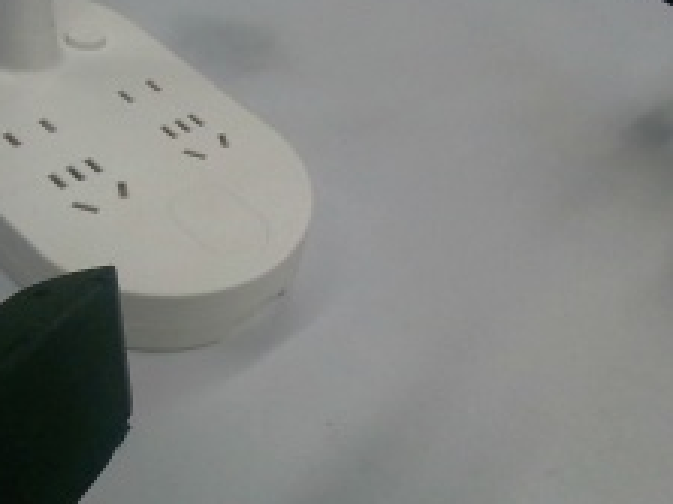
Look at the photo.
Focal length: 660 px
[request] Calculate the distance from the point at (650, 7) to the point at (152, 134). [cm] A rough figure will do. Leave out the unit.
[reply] 45
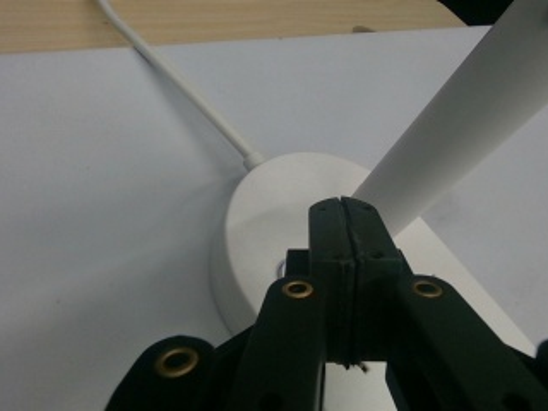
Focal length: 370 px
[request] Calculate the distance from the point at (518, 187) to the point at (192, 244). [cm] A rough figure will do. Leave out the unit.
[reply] 26
